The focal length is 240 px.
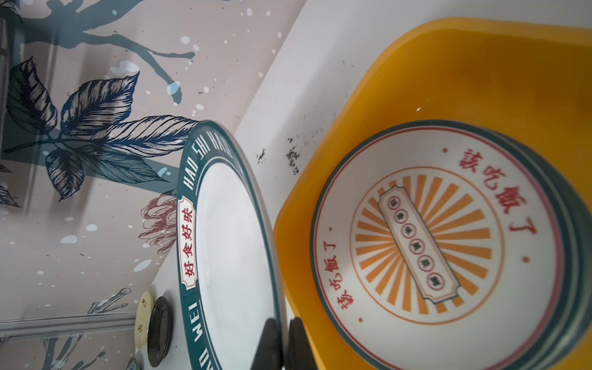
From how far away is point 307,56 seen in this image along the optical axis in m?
0.42

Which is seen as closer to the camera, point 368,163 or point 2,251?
point 368,163

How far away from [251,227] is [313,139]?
24.4cm

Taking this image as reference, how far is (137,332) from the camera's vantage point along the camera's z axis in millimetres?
724

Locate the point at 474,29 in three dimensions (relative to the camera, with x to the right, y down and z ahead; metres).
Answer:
(0.116, -0.094, 0.165)

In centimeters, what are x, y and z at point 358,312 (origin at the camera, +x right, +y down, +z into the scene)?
(5.2, 10.1, 20.3)

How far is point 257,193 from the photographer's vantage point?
10.4 centimetres

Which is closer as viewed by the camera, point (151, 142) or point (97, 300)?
point (151, 142)

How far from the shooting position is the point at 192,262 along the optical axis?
20.5 cm

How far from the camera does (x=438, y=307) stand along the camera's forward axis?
6.68 inches

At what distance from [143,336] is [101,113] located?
2.018ft

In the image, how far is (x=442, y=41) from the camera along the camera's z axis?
0.19 metres

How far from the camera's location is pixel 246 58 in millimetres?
492

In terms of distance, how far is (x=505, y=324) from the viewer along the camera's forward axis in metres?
0.14

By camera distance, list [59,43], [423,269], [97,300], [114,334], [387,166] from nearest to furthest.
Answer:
1. [423,269]
2. [387,166]
3. [59,43]
4. [97,300]
5. [114,334]

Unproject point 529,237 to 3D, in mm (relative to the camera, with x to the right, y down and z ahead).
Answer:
(132, 28, 142)

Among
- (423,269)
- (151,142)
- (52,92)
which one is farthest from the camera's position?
(151,142)

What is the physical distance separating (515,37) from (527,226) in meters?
0.10

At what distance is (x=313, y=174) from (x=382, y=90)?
0.313ft

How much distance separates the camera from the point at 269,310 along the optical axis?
0.13 meters

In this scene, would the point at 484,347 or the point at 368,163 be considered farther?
the point at 368,163

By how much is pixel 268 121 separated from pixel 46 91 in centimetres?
38.3

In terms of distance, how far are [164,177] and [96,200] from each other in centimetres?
15.9
